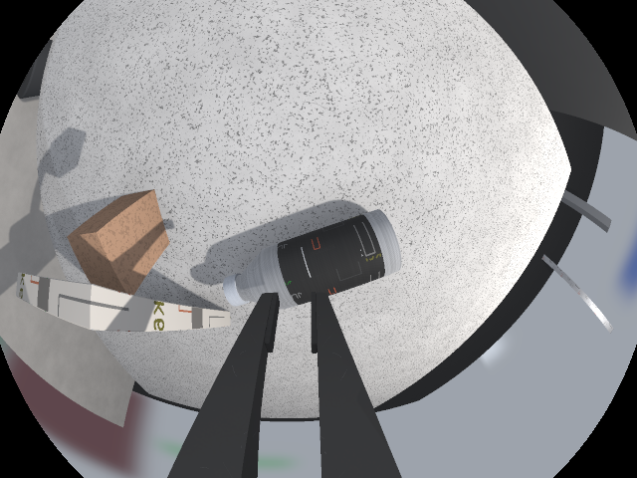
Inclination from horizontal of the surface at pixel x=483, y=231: 0°
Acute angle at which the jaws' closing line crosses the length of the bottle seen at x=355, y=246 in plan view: 17°
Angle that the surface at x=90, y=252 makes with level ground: 0°
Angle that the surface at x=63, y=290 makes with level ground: 52°
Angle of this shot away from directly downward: 32°
